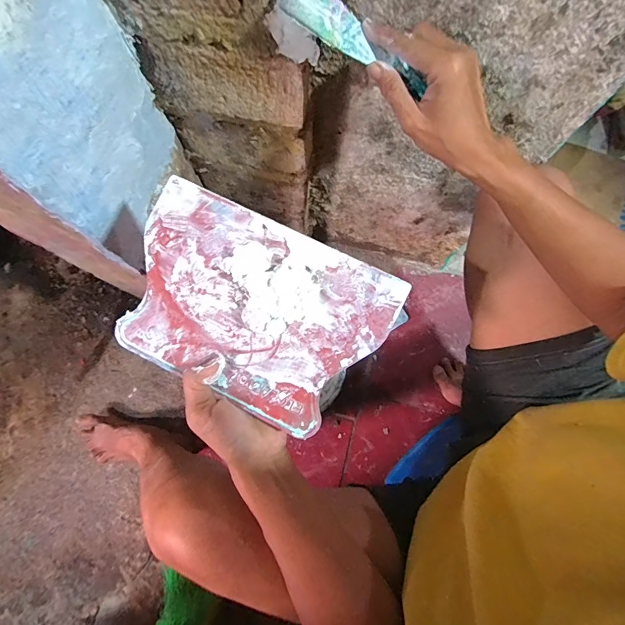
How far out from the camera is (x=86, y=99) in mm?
317

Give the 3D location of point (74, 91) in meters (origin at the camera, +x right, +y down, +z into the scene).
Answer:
(-0.194, -0.180, 0.303)

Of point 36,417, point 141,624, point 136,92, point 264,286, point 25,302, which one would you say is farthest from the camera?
point 25,302

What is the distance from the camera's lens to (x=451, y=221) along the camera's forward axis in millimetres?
612

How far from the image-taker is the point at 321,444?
714 millimetres

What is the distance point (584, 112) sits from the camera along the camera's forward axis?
365mm

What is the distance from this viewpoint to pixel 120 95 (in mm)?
360

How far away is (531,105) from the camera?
374mm

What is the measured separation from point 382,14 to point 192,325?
12.37 inches

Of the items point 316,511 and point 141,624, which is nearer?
point 316,511

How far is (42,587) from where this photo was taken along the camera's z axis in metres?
0.646

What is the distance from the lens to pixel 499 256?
0.436 m

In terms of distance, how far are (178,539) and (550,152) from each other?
1.778 ft

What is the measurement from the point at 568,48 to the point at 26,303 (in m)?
1.033

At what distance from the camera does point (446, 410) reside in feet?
2.423

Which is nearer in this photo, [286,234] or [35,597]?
[286,234]

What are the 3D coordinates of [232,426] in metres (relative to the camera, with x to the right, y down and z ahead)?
(-0.060, 0.085, 0.278)

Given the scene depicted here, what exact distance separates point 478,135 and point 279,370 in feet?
0.849

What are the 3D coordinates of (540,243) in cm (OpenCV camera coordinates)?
(21.7, -6.5, 35.5)

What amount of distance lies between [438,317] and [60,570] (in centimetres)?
84.4

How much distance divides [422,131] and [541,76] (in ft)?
0.439

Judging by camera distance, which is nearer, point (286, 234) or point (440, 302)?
point (286, 234)

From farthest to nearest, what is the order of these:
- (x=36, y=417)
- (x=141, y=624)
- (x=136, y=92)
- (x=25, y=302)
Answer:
(x=25, y=302) > (x=36, y=417) > (x=141, y=624) > (x=136, y=92)
